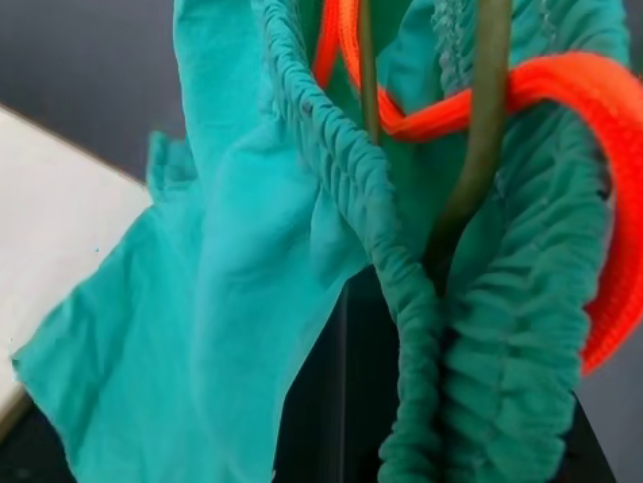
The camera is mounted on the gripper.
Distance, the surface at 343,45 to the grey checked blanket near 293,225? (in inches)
I can't answer that: there isn't a grey checked blanket in the photo.
